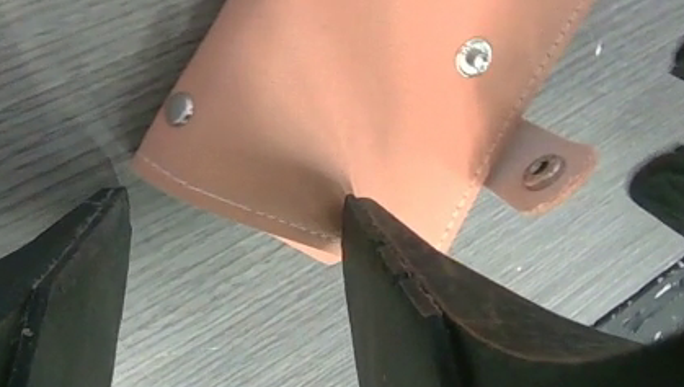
> How much extra distance from the camera does the surface at (652, 221) have compared with the surface at (281, 260)?
(a) 117 mm
(b) 188 mm
(a) 117 mm
> Give me the depth of the surface at (598, 253).
(a) 286 mm
(b) 201 mm
(a) 286 mm
> From where this photo was taken, how far away is the surface at (474, 227)?
(a) 117 mm
(b) 231 mm
(c) 60 mm
(b) 231 mm
> What's the range from the camera to the surface at (87, 294)?
(a) 72 mm
(b) 105 mm
(c) 50 mm
(b) 105 mm
> If I'm looking through this camera, how far away is the surface at (30, 23)?
(a) 84 mm
(b) 119 mm
(c) 170 mm
(b) 119 mm
